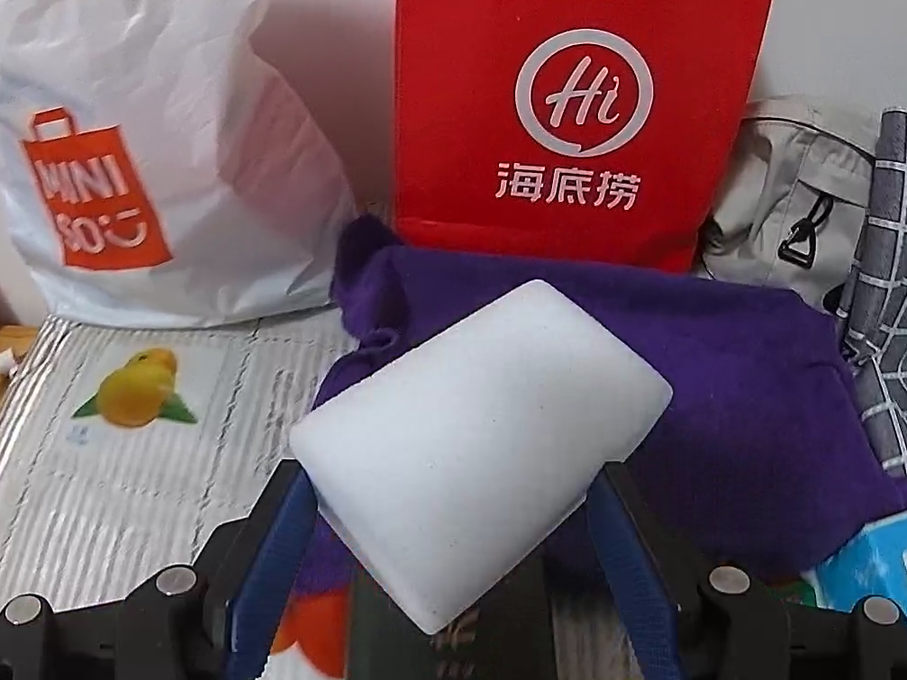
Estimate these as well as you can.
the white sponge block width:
4.7 centimeters
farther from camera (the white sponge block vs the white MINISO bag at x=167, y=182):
The white MINISO bag
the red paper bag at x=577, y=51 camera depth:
28.5 centimeters
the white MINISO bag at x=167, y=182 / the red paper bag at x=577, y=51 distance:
23.5 centimeters
